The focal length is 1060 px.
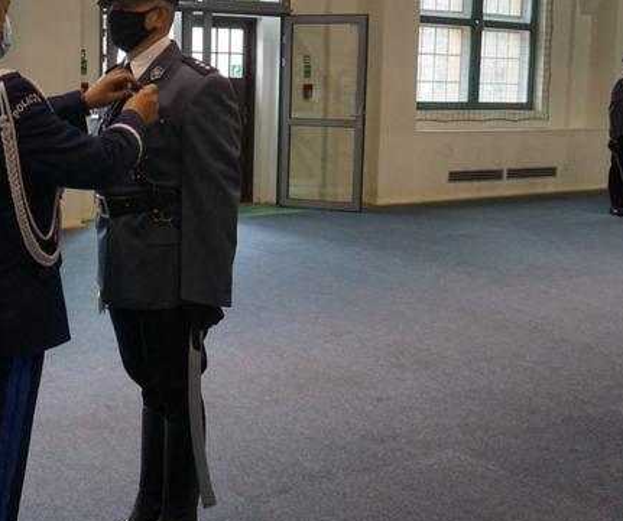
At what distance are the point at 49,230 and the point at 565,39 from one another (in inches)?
394

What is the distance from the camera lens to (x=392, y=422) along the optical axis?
12.2 ft

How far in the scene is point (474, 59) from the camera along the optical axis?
10.9 metres

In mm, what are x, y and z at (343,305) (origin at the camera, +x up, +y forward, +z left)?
(-235, 5597, -166)

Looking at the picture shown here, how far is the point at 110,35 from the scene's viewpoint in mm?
2509

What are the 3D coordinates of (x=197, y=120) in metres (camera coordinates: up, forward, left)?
(0.31, 2.35, 0.25)

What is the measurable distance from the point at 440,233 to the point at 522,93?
3.76m

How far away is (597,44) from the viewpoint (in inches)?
453

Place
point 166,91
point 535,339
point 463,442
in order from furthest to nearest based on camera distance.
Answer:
point 535,339 > point 463,442 > point 166,91

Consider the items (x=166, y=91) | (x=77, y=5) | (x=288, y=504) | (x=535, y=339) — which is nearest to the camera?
(x=166, y=91)

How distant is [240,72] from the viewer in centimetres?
965

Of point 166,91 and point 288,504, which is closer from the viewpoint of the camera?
point 166,91

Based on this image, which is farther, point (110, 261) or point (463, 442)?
point (463, 442)

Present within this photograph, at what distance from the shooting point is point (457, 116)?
10.8 metres

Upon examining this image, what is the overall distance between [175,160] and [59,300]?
0.42m

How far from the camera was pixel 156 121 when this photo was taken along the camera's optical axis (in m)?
2.33

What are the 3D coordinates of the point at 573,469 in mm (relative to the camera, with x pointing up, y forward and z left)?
(-650, 3334, -811)

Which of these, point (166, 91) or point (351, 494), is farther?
point (351, 494)

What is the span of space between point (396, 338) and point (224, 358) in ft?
2.91

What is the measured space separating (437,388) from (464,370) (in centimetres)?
31

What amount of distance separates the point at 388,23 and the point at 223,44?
1.49 metres

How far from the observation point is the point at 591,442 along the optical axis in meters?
3.59

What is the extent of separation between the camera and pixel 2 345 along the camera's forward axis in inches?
82.1
